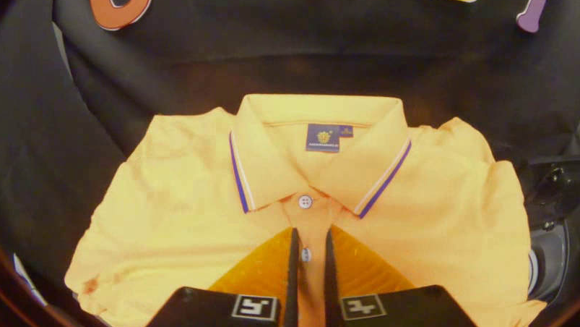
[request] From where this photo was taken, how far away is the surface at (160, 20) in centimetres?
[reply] In this image, the depth of the surface at (160, 20) is roughly 37.9 cm.
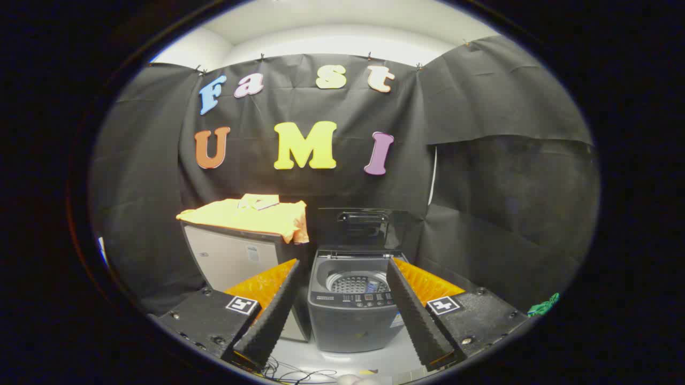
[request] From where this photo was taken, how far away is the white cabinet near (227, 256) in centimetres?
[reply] In this image, the depth of the white cabinet near (227, 256) is roughly 37.1 cm.
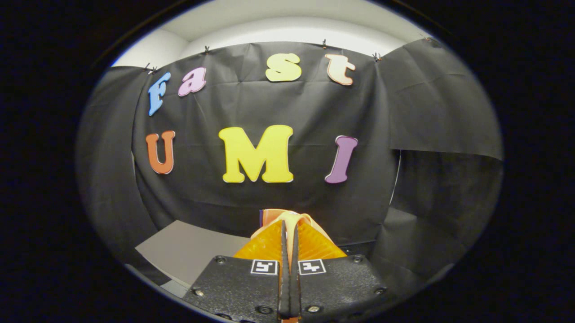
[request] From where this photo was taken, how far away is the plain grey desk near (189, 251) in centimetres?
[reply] In this image, the depth of the plain grey desk near (189, 251) is roughly 26.3 cm.
